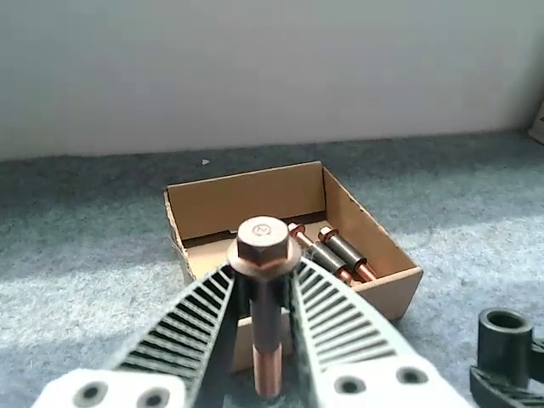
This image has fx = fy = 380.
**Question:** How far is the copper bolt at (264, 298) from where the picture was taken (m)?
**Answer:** 0.114m.

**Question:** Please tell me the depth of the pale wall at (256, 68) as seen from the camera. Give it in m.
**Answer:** 0.447m.

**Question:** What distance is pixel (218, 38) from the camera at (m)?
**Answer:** 0.419m.

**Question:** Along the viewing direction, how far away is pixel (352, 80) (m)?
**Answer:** 0.485m.

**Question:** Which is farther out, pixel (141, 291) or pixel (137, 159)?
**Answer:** Pixel (137, 159).

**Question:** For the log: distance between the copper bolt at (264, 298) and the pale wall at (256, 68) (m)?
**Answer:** 0.382m.

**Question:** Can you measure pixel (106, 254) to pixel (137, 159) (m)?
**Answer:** 0.161m.

